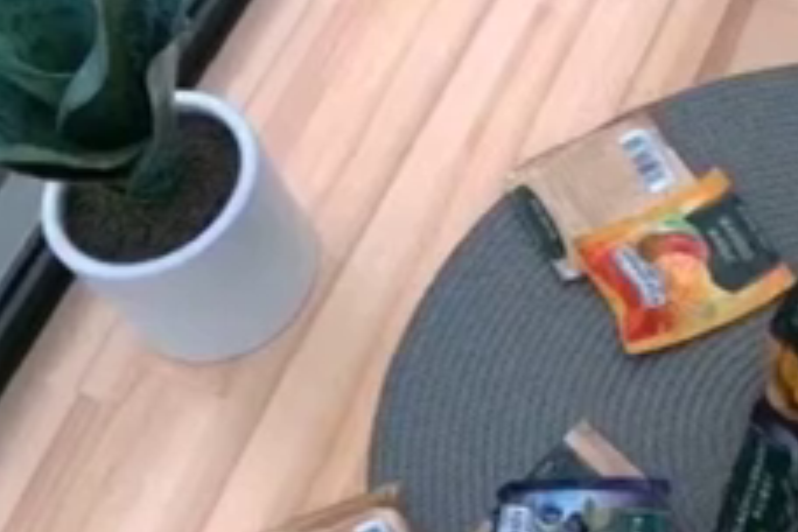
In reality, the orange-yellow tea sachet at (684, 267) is sixty-nine millimetres wide.
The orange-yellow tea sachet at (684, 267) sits four hundred seventy-four millimetres from the camera.
